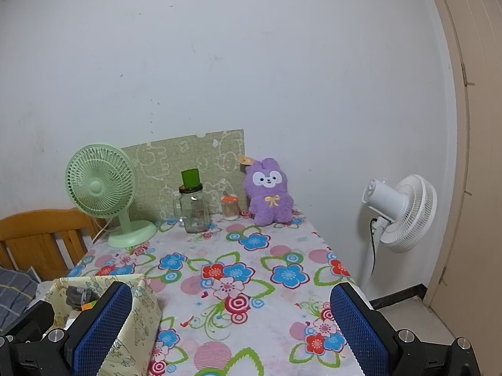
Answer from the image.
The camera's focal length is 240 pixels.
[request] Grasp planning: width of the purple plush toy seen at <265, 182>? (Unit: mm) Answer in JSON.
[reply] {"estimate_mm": 121}
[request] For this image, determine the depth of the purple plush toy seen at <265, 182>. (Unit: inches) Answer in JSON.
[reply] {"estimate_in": 28.3}
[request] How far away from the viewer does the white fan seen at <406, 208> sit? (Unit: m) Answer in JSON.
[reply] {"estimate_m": 0.649}
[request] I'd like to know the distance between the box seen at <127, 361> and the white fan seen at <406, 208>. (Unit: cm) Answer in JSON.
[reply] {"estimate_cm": 85.6}
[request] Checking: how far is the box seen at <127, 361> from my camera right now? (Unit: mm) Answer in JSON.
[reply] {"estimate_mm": 246}
